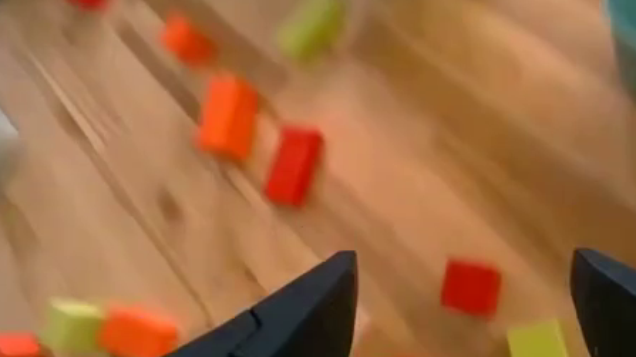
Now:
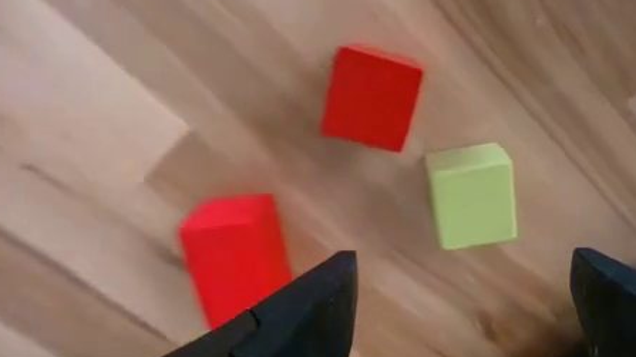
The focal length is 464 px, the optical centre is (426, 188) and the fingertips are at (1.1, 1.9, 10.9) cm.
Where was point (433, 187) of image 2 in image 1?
[509, 344]
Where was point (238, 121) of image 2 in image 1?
[400, 318]
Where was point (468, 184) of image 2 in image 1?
[529, 334]
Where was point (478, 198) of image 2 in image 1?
[538, 344]
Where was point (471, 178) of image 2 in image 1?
[531, 330]
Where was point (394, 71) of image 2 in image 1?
[477, 268]
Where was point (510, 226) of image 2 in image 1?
out of view
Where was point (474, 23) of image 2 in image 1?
[529, 249]
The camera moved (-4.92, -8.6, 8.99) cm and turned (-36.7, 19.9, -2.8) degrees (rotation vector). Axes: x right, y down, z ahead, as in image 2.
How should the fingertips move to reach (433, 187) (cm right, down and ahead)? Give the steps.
Match in image 1: (509, 344)
Lens distortion: small
Without the rotation = (509, 344) rotated by (36.7, -19.9, 2.8) degrees = (340, 33)
Shift in y = 33 - 187 = -154 px
Pixels from centre = 33 - 188 = -155 px
Depth = (focal length · move down - pixels from centre · move ahead) / shift = (464 · (-8.6) - (-155) · 8.99) / (-154) = (-3990.4 - (-1393.45)) / (-154) = -2596.95 / (-154) = 16.9 cm
Right of the camera = (x - centre x) · depth / focal length = (433 - 426) · 16.9 / 464 = 0.3 cm
Down from the camera = (y - centre y) · depth / focal length = (187 - 188) · 16.9 / 464 = 0.0 cm
From the fingertips = (right, down, depth) - fingertips = (0.3, 0.0, 16.9) - (1.1, 1.9, 10.9) = (-0.8, -1.9, 6.0) cm
If I closed now, would that point be between the fingertips? no
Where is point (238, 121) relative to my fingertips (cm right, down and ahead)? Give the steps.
Match in image 1: (400, 318)
Lens distortion: small
Without the rotation = (400, 318) rotated by (36.7, -19.9, 2.8) degrees = (219, -2)
Shift in y = -2 - 121 = -123 px
Pixels from centre = -2 - 188 = -190 px
Depth = (focal length · move down - pixels from centre · move ahead) / shift = (464 · (-8.6) - (-190) · 8.99) / (-123) = (-3990.4 - (-1708.1)) / (-123) = -2282.3 / (-123) = 18.6 cm
Right of the camera = (x - centre x) · depth / focal length = (238 - 426) · 18.6 / 464 = -7.5 cm
Down from the camera = (y - centre y) · depth / focal length = (121 - 188) · 18.6 / 464 = -2.7 cm
From the fingertips = (right, down, depth) - fingertips = (-7.5, -2.7, 18.6) - (1.1, 1.9, 10.9) = (-8.6, -4.6, 7.7) cm
If I closed now, would that point be between the fingertips? no
